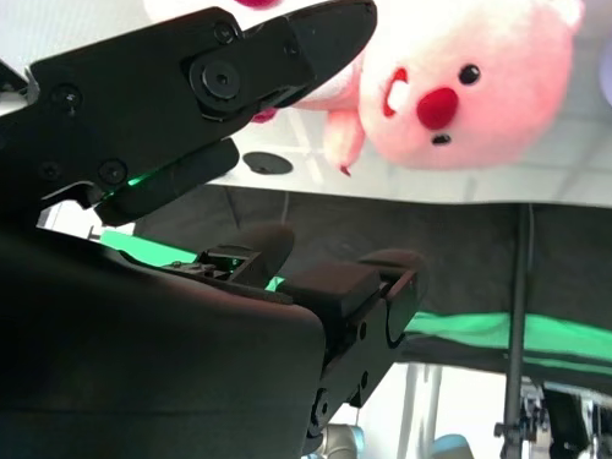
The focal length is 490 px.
distance the point at (324,205) to the point at (547,61) (millimeters)	644
closer to camera (the point at (443,187) vs the point at (433,257))	point at (443,187)
the point at (520,437) depth (from camera) (millimeters)	720
the point at (443,187)–the point at (520,437) distance (millimeters)	447
the point at (324,205)-the point at (430,372) closer to camera	point at (324,205)
camera depth of the point at (409,33) (millimeters)	230
the point at (547,61) range from camera (millimeters)	231
